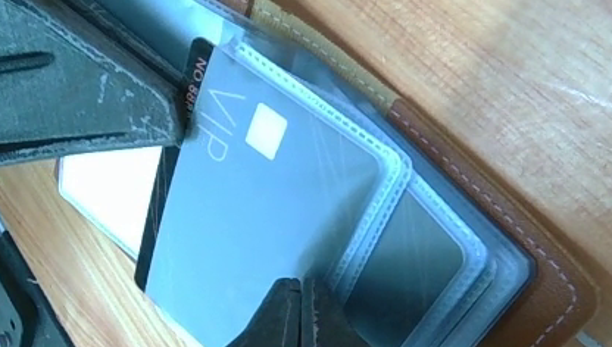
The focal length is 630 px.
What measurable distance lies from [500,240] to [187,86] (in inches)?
3.36

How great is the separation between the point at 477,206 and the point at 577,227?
1.8cm

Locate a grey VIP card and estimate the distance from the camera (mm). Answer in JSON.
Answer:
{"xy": [261, 209], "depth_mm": 153}

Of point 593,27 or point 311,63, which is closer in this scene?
point 593,27

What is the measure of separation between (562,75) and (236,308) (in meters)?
0.100

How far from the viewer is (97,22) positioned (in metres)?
0.158

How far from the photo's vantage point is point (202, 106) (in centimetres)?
15.7

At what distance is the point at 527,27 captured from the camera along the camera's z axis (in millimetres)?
114

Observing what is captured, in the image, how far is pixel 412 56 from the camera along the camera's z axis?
0.133 meters

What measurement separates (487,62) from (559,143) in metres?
0.020

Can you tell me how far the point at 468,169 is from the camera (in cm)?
12.6

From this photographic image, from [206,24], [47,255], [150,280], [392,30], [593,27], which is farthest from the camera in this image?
[47,255]

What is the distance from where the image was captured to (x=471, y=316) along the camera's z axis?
0.122 m

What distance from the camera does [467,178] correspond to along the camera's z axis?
0.125 metres

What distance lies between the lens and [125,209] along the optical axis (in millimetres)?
193

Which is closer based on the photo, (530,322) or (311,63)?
(530,322)

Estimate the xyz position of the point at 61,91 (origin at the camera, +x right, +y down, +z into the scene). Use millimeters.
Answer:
(-59, -20, 154)

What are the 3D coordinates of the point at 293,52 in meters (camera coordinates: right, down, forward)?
(-0.003, -0.027, 0.146)
